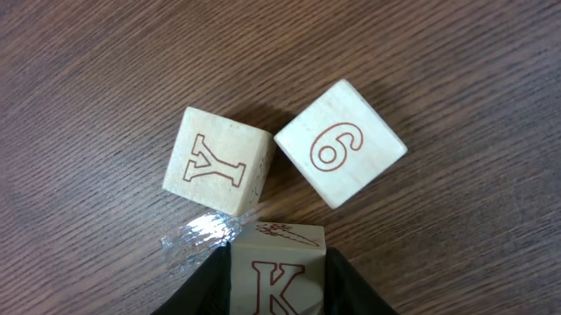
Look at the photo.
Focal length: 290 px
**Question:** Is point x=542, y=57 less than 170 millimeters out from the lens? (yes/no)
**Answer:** yes

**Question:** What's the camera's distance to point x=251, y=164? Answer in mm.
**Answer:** approx. 92 millimeters

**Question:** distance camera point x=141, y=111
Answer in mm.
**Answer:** approx. 132 millimeters

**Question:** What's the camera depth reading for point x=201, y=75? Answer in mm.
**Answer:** approx. 127 millimeters

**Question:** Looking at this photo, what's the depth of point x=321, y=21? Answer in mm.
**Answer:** approx. 119 millimeters

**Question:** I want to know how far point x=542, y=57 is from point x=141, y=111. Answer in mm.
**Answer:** approx. 165 millimeters

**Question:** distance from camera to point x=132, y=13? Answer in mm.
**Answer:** approx. 133 millimeters

